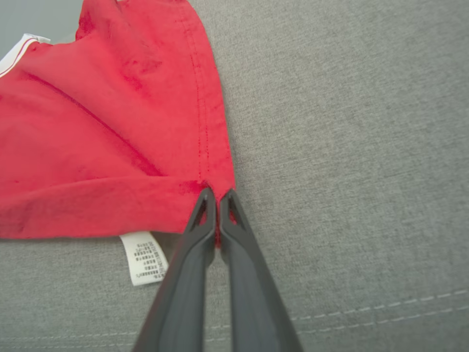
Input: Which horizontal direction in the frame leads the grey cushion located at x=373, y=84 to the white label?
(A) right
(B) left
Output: (B)
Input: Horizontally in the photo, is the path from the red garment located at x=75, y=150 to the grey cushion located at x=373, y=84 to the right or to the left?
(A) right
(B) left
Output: (A)
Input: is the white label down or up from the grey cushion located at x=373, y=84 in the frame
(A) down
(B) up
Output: (A)
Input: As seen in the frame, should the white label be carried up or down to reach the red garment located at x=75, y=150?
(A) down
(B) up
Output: (B)
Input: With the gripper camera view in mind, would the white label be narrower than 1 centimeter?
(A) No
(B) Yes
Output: (A)
